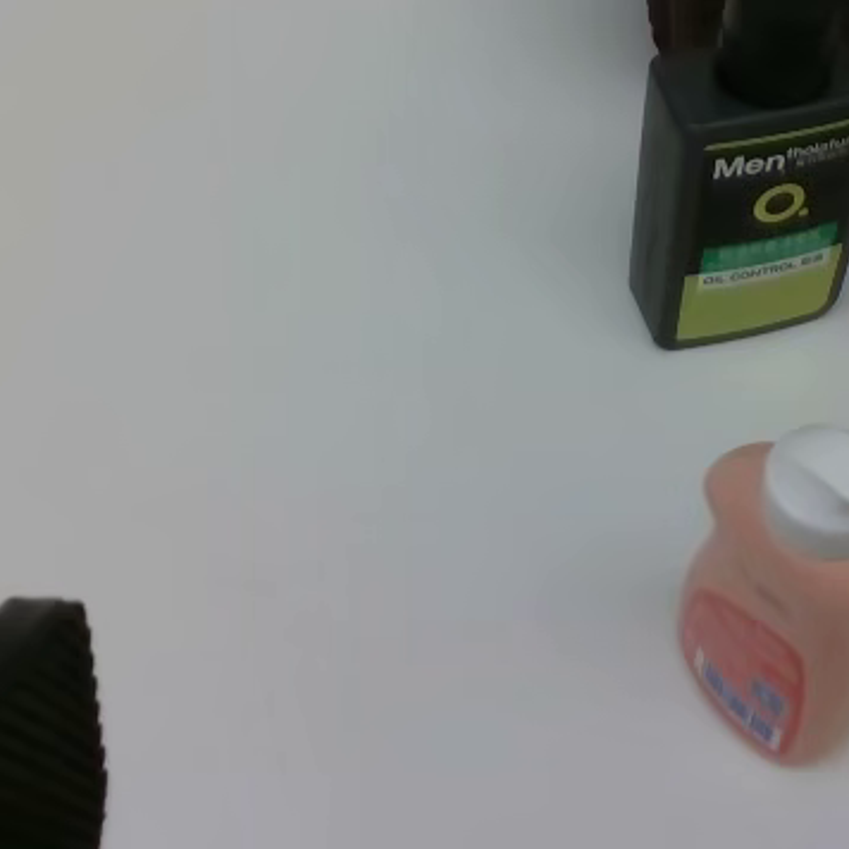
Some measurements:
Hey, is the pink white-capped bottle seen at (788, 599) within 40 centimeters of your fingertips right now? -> yep
